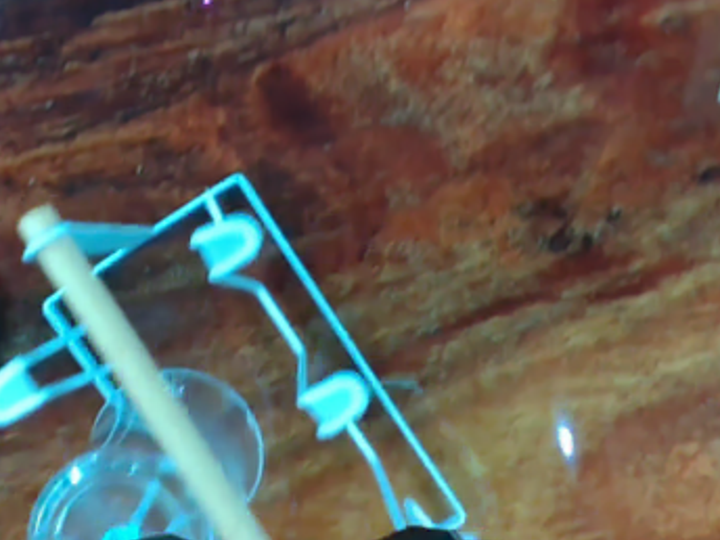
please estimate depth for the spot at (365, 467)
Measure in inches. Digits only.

21.3

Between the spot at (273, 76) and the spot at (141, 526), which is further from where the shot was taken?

spot at (273, 76)

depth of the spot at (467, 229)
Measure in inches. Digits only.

21.2

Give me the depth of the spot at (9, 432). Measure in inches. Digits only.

21.0

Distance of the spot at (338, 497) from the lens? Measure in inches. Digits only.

21.4

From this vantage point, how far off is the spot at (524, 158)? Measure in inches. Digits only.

21.2

